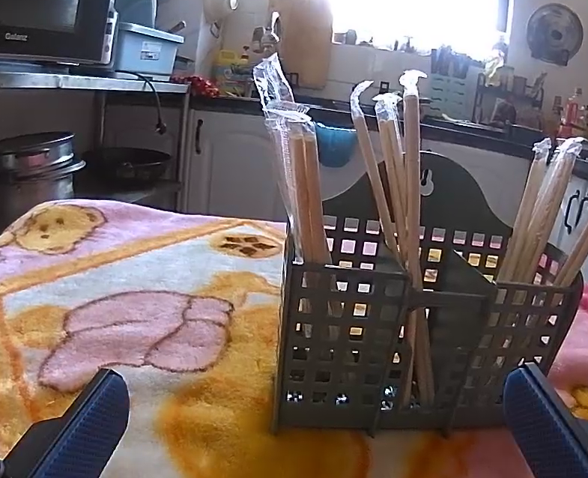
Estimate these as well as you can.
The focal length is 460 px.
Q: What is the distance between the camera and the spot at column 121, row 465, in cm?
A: 20.8 cm
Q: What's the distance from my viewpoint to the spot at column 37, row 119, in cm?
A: 129.9 cm
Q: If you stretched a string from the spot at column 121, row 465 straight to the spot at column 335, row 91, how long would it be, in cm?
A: 206.2 cm
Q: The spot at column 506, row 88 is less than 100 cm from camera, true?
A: No
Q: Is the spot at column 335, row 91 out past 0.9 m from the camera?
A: Yes
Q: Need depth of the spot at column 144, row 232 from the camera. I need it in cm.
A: 58.1 cm
